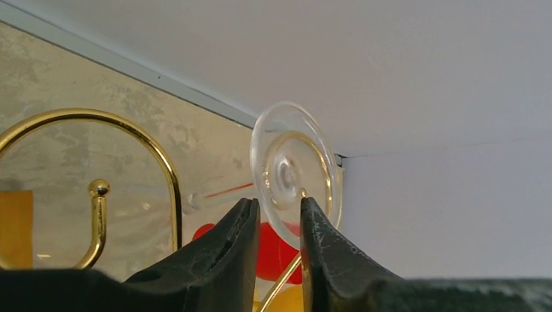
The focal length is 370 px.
distance from camera to the spot at pixel x=154, y=85?

Approximately 0.523 metres.

depth from camera for the spot at pixel x=187, y=82

Approximately 0.567 metres.

Is the spot at pixel x=163, y=83 in excess of 0.3 metres from the lens?

Yes.

the camera and the spot at pixel x=124, y=254 more than 0.22 metres apart?

Yes.

